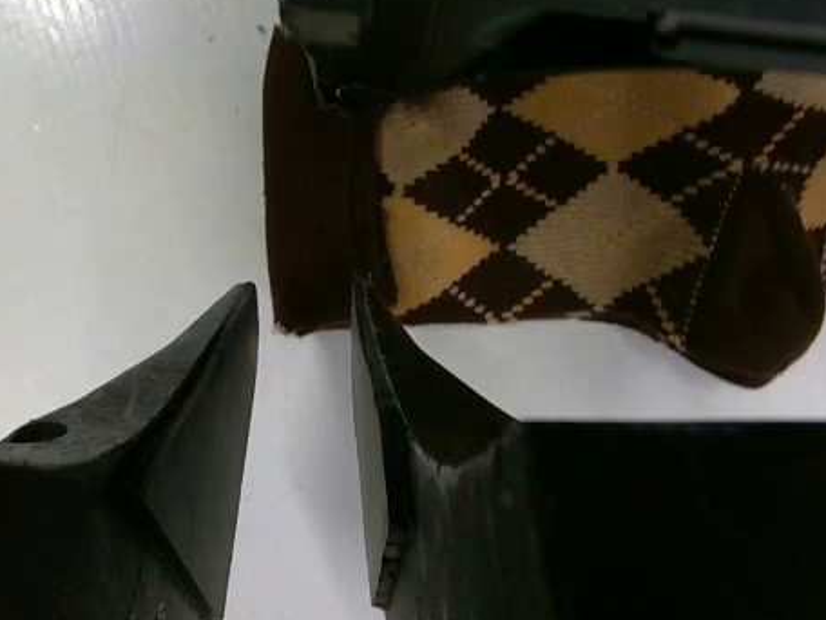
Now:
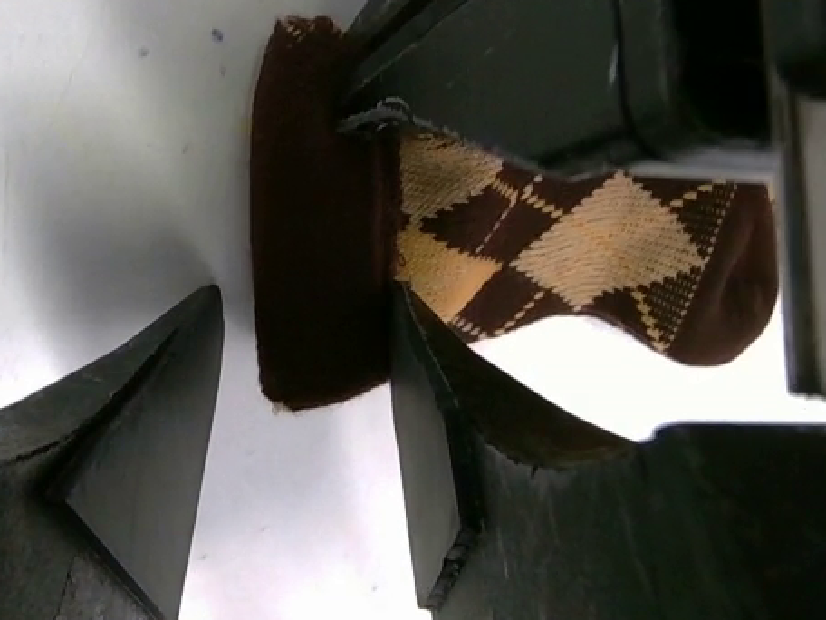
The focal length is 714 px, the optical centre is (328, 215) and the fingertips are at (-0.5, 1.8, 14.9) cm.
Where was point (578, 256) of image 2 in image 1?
[587, 251]
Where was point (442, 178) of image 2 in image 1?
[417, 151]
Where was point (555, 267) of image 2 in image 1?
[560, 258]
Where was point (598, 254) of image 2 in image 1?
[610, 252]
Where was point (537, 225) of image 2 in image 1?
[530, 212]
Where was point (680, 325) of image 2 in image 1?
[691, 315]
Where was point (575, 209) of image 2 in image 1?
[570, 201]
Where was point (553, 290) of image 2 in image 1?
[563, 283]
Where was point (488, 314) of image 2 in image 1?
[491, 294]
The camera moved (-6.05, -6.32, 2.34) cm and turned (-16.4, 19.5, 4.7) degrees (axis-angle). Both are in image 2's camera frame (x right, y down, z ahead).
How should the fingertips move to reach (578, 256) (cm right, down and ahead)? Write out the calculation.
Match in image 1: (587, 251)
Lens distortion: small
Corrected for the turn = (587, 251) rotated by (16.4, -19.5, -4.7) degrees = (329, 35)
Shift in x = 329 - 578 = -249 px
Pixels from centre = 329 - 328 = 1 px
Depth = (focal length * move right - pixels from centre * move ahead) / shift = (714 * (-6.05) - 1 * 2.34) / (-249) = (-4319.7 - 2.34) / (-249) = -4322.04 / (-249) = 17.4 cm
Right of the camera = (x - centre x) * depth / focal length = (578 - 328) * 17.4 / 714 = 6.1 cm
Down from the camera = (y - centre y) * depth / focal length = (256 - 215) * 17.4 / 714 = 1.0 cm
From the fingertips = (right, down, depth) - fingertips = (6.1, 1.0, 17.4) - (-0.5, 1.8, 14.9) = (6.6, -0.8, 2.5) cm
Between the fingers? no
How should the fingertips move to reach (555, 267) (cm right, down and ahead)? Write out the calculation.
Match in image 1: (560, 258)
Lens distortion: small
Corrected for the turn = (560, 258) rotated by (16.4, -19.5, -4.7) degrees = (305, 43)
Shift in x = 305 - 555 = -250 px
Pixels from centre = 305 - 328 = -23 px
Depth = (focal length * move right - pixels from centre * move ahead) / shift = (714 * (-6.05) - (-23) * 2.34) / (-250) = (-4319.7 - (-53.82)) / (-250) = -4265.88 / (-250) = 17.1 cm
Right of the camera = (x - centre x) * depth / focal length = (555 - 328) * 17.1 / 714 = 5.4 cm
Down from the camera = (y - centre y) * depth / focal length = (267 - 215) * 17.1 / 714 = 1.2 cm
From the fingertips = (right, down, depth) - fingertips = (5.4, 1.2, 17.1) - (-0.5, 1.8, 14.9) = (5.9, -0.6, 2.2) cm
Between the fingers? no
